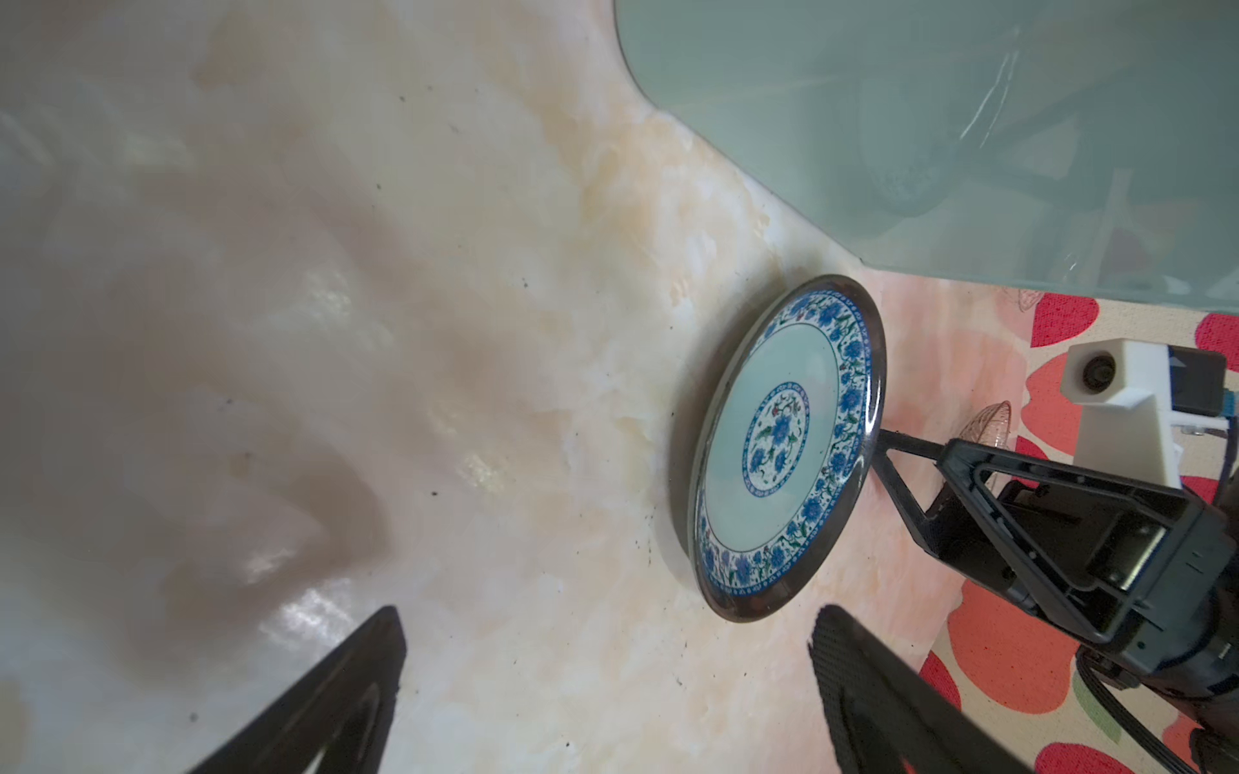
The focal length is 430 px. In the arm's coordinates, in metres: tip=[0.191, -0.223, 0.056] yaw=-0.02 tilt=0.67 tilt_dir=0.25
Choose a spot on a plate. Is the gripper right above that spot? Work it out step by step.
Plate: at (785, 449)
Where the gripper would land: (510, 520)
Gap right in the image ≈ 0.144 m
Gap up in the image ≈ -0.018 m (as if seen from straight overhead; perspective puts the point's pixel above the landing spot)
Image right, in the arm's axes = (cos(yaw), sin(yaw)) = (cos(-0.02), sin(-0.02)) = (1.000, -0.020)
Image up, in the arm's axes = (-sin(yaw), cos(yaw)) = (0.020, 1.000)
Move = gap right · image right + gap up · image up = 0.144 · (1.000, -0.020) + (-0.018) · (0.020, 1.000) = (0.144, -0.021) m
Target = tip + move = (0.191, -0.223) + (0.144, -0.021) = (0.335, -0.244) m
Length of the move = √(0.144² + (-0.021)²) = 0.146 m
Lined up (within 0.02 m)? 0.146 ≥ 0.02, so no
